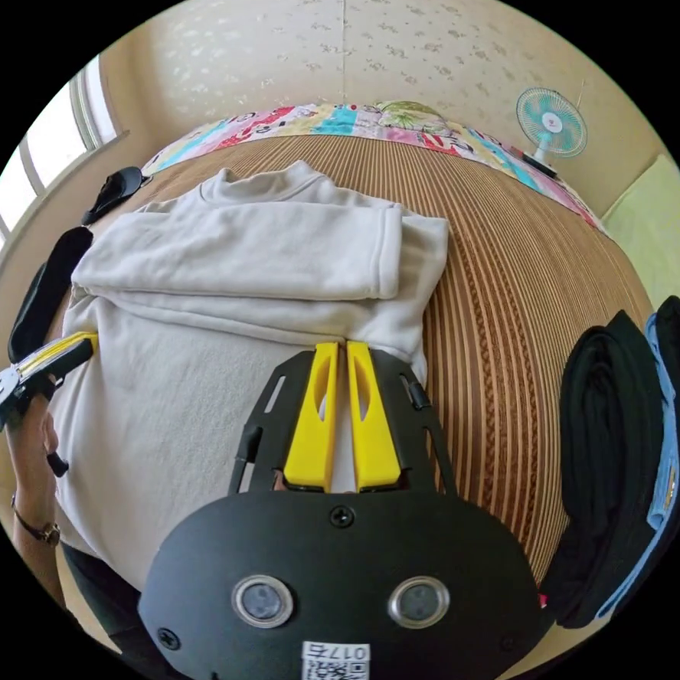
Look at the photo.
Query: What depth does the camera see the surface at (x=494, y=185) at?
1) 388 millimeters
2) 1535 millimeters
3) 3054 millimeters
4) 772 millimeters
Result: 1) 388 millimeters
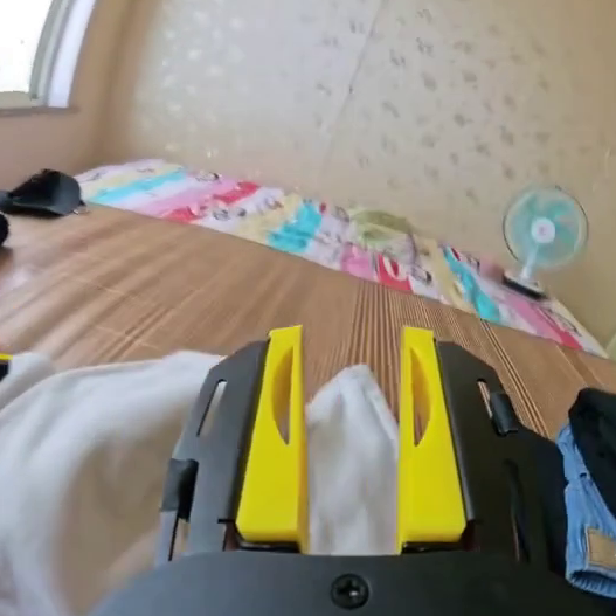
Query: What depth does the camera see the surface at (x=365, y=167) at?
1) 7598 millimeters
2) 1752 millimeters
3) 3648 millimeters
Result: 2) 1752 millimeters
